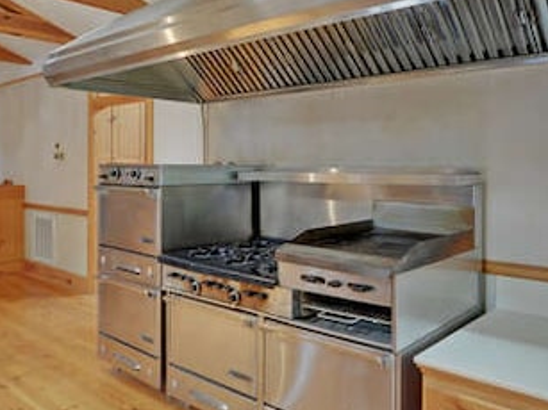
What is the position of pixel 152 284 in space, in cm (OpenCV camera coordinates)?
(-61, 42, 296)

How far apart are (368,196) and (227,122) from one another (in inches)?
55.1

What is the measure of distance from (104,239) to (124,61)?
114 cm

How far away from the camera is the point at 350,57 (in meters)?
2.51

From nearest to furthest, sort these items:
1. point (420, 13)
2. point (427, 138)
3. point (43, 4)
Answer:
point (420, 13)
point (427, 138)
point (43, 4)

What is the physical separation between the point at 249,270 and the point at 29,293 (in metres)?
3.96

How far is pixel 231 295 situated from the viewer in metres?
2.43

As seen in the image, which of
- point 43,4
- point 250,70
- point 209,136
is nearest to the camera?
point 250,70

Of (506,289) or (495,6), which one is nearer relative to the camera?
(495,6)

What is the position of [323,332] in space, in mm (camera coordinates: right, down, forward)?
(213, 503, 2047)

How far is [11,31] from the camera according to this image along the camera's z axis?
4.86m

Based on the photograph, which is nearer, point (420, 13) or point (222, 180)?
point (420, 13)

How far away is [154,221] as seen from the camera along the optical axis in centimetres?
293

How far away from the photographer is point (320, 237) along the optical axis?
2356mm

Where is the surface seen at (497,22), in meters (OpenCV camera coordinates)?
(0.88, -0.72, 1.82)

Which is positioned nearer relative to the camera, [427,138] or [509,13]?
[509,13]

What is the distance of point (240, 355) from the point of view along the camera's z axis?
243 cm

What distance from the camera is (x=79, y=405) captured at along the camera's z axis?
2999 mm

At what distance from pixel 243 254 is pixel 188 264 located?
287 millimetres

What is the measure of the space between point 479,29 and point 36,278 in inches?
226

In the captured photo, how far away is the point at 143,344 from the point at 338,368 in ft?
4.63

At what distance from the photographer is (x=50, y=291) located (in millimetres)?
5672

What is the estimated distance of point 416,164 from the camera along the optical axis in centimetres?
245
